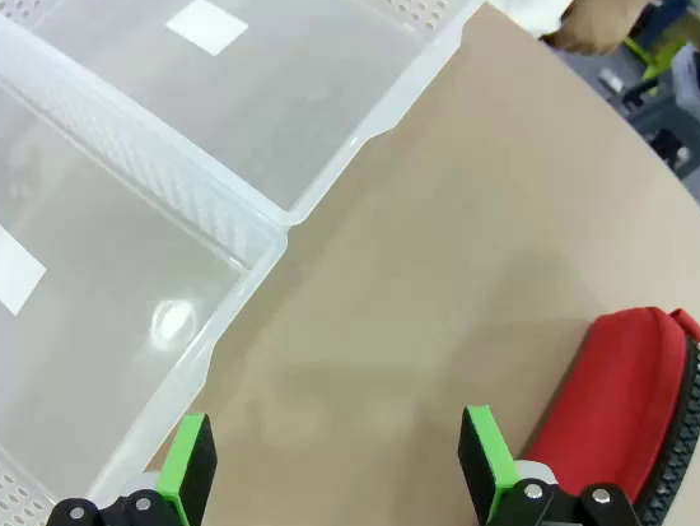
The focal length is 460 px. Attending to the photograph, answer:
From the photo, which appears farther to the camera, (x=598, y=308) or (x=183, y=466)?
(x=598, y=308)

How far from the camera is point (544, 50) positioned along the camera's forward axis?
34.0 cm

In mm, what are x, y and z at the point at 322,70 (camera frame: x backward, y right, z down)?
(-291, -17, -129)

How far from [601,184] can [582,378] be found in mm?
157

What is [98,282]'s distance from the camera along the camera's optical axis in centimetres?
23.8

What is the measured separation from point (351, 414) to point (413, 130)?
0.18 metres

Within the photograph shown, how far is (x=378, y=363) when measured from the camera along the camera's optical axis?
0.26 m

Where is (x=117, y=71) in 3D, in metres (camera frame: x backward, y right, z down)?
(-0.264, -0.153, -0.130)

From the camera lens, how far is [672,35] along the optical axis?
1486 mm

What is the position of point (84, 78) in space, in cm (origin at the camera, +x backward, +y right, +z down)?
(-18.5, -12.6, -9.1)

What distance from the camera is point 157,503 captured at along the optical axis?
0.291ft

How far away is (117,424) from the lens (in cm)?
22.5

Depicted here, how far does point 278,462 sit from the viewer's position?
24.0 centimetres

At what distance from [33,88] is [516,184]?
32.8cm

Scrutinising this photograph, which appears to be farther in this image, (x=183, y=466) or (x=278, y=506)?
(x=278, y=506)

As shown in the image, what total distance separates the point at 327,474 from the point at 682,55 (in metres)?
1.54

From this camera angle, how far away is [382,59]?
11.90 inches

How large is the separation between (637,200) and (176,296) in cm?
35.1

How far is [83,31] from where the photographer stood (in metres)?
0.26

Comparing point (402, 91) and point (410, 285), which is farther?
point (410, 285)

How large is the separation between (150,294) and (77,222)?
0.07 meters

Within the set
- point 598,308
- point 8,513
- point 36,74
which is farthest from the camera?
point 598,308

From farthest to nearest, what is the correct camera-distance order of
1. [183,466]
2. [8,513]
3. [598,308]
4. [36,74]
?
[598,308] → [36,74] → [8,513] → [183,466]
